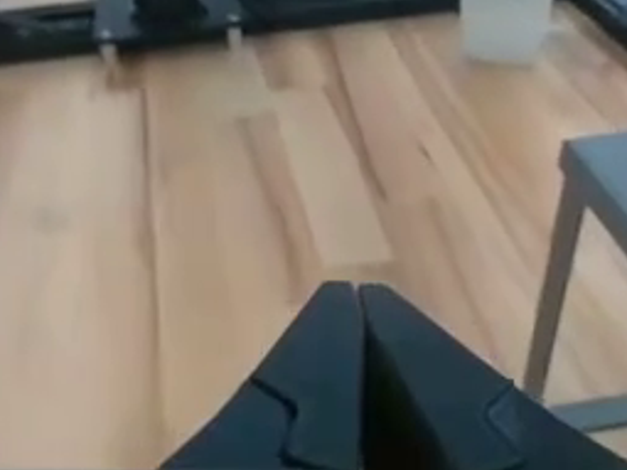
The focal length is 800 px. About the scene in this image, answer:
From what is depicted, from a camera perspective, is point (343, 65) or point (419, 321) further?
point (343, 65)

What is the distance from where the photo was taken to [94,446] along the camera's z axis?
1.213 feet

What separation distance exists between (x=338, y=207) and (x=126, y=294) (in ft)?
0.452

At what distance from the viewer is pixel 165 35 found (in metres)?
0.652

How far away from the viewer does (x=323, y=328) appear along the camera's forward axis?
9.1 centimetres

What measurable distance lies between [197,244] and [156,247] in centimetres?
2.5

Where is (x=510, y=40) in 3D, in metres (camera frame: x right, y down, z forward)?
(0.148, -0.147, 0.605)

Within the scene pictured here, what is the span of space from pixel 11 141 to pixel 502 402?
1.811ft

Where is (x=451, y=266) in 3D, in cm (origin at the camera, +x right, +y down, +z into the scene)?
(7.6, 1.7, 45.3)

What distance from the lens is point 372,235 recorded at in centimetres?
47.8

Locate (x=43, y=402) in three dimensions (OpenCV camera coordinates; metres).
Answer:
(-0.130, 0.080, 0.389)

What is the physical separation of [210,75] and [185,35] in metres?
0.052

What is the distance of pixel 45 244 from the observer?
18.84 inches

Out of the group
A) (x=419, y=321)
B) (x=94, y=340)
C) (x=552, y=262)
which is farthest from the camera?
(x=94, y=340)

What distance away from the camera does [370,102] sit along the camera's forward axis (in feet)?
1.949

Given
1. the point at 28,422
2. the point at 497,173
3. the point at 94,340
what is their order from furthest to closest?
the point at 497,173
the point at 94,340
the point at 28,422

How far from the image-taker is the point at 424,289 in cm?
44.1

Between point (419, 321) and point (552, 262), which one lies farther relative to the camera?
point (552, 262)

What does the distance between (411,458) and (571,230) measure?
0.226 m

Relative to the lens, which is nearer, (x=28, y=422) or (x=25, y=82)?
(x=28, y=422)

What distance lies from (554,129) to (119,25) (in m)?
0.350

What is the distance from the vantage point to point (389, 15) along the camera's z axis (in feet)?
2.289

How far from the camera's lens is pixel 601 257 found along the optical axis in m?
0.457
